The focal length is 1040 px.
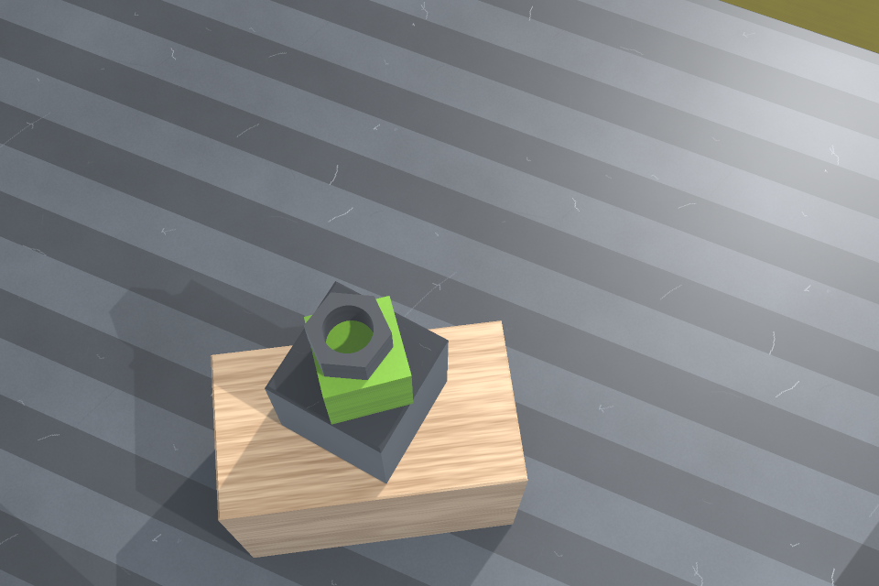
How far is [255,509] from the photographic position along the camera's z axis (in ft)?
1.031

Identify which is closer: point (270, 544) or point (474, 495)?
point (474, 495)

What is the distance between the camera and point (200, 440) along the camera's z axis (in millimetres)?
393

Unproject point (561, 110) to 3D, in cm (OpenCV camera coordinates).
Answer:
(5.3, -7.9, 45.3)

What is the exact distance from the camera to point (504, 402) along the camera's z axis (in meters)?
0.328

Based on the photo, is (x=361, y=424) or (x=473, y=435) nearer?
(x=361, y=424)

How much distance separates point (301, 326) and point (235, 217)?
0.057 metres

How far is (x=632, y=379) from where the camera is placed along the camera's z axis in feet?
1.324

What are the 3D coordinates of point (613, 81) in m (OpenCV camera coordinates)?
(0.077, -0.093, 0.459)

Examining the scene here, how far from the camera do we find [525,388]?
402mm

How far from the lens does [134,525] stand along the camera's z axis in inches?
14.97

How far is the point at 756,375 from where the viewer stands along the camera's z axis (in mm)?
404

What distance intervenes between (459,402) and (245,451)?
6.8cm

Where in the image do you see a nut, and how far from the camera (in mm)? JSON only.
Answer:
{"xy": [338, 314], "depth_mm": 268}

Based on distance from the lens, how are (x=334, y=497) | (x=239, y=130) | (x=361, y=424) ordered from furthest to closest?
(x=239, y=130) → (x=334, y=497) → (x=361, y=424)

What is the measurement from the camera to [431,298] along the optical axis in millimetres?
417

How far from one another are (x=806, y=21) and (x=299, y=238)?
69.7 centimetres

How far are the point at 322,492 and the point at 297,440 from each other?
0.018 meters
